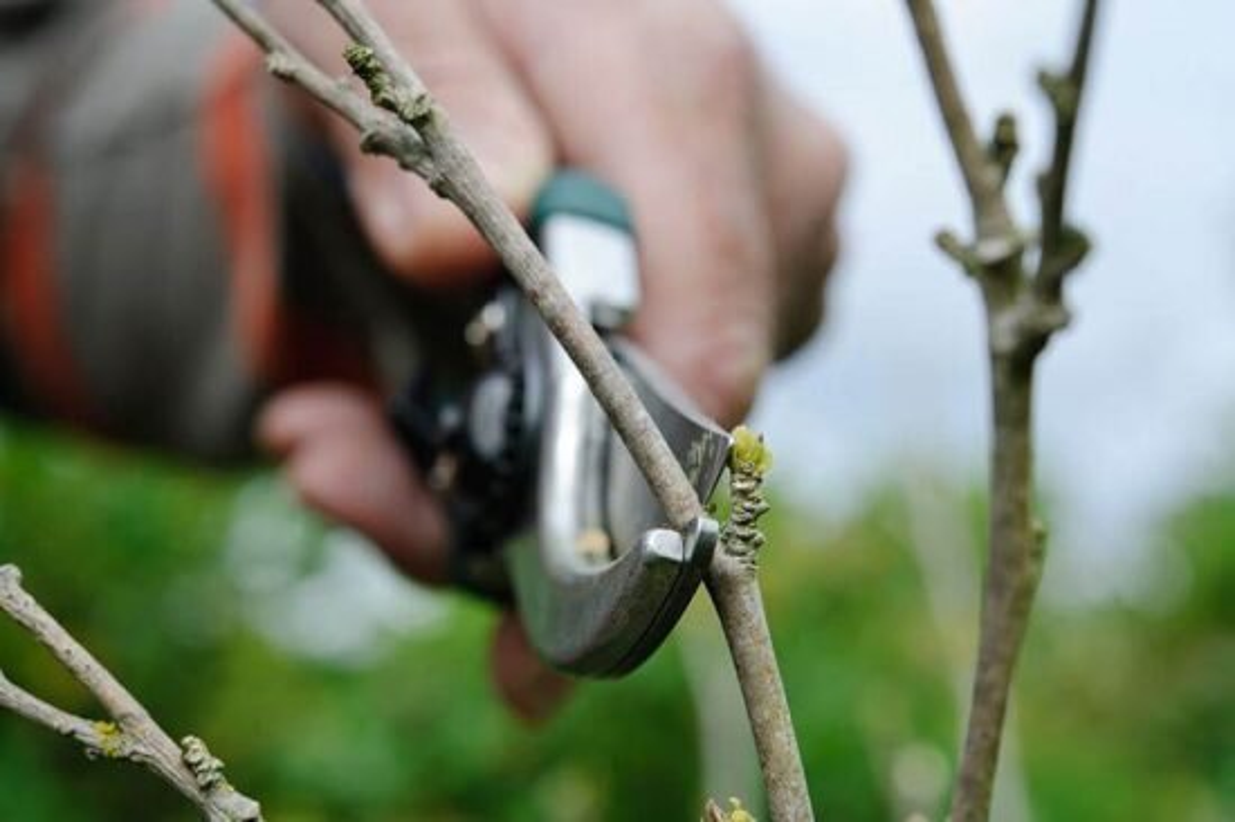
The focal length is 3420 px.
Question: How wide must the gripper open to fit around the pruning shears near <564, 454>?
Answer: 5cm.

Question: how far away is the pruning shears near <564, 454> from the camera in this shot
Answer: 58cm.

